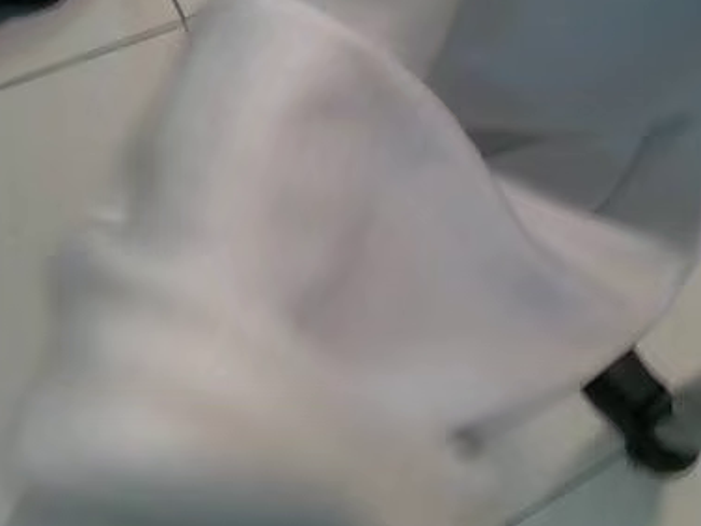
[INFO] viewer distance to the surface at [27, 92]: 26.3 inches
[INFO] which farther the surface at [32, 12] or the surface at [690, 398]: The surface at [32, 12]
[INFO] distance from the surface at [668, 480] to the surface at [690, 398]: 7.6 inches
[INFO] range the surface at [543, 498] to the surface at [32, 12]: 24.6 inches
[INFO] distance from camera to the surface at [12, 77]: 26.3 inches
